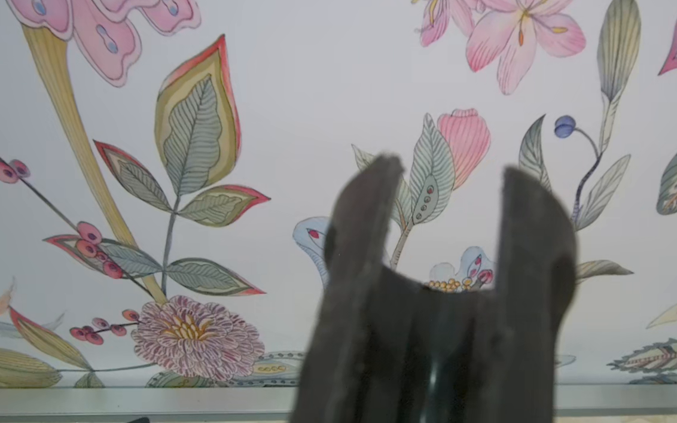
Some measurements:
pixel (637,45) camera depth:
194 mm.
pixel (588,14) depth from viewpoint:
191 mm.
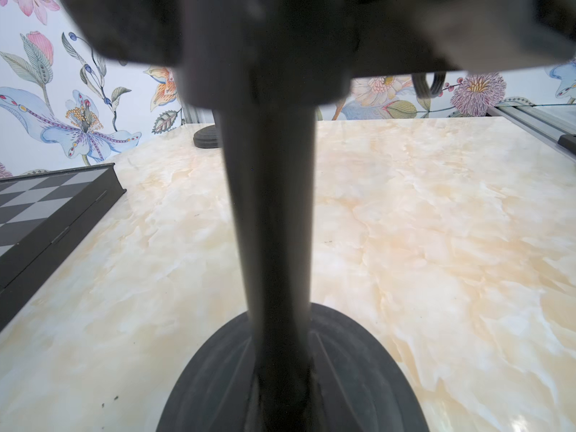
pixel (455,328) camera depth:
143 mm.
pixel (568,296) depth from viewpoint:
153 mm.
